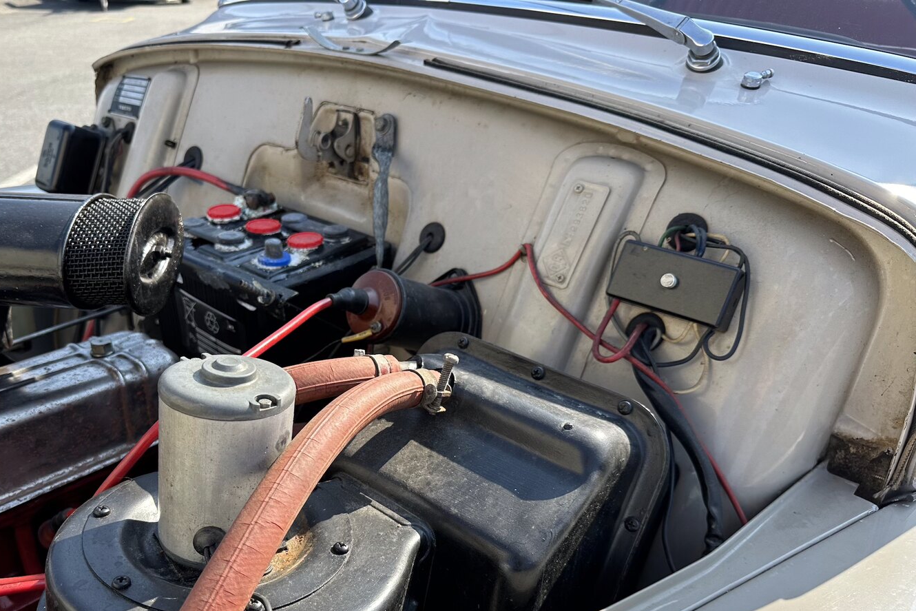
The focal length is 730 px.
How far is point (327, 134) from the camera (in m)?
0.795
